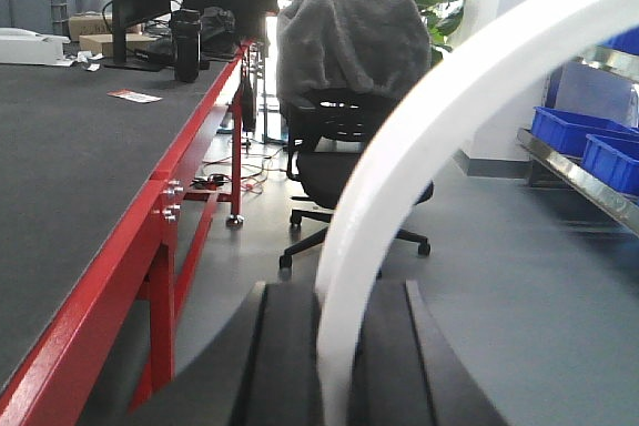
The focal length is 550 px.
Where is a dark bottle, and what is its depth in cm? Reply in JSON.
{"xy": [185, 24], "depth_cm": 155.3}
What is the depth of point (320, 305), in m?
0.094
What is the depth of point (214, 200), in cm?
228.2
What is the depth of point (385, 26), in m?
2.174
